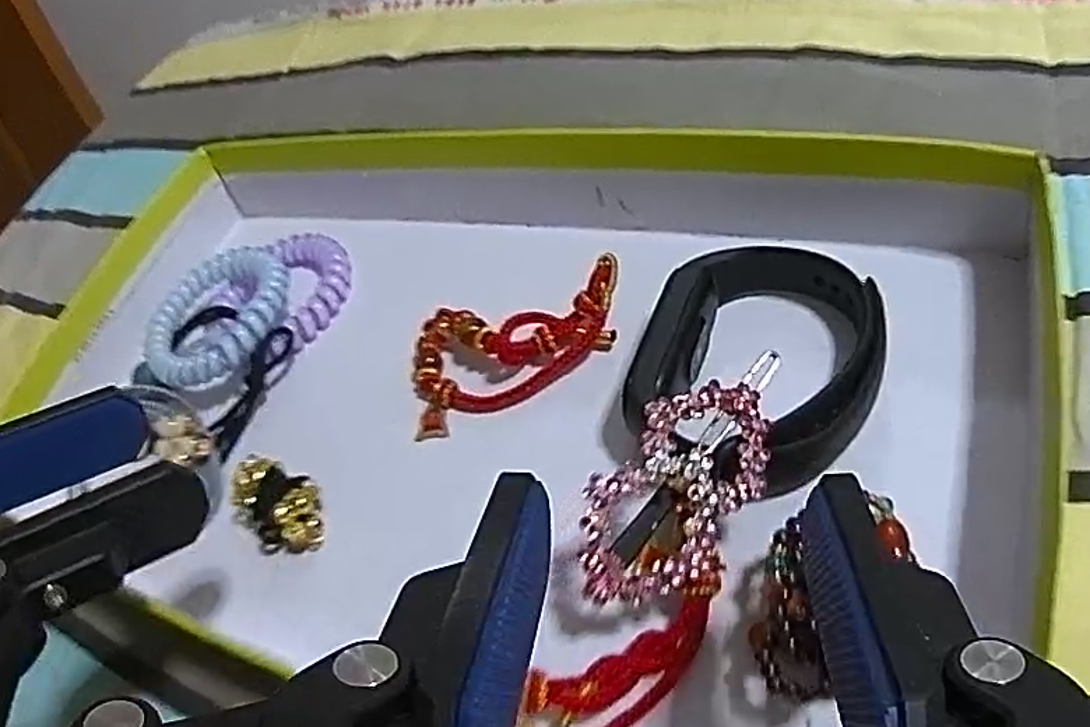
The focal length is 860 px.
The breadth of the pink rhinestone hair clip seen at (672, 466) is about 3.4 cm.
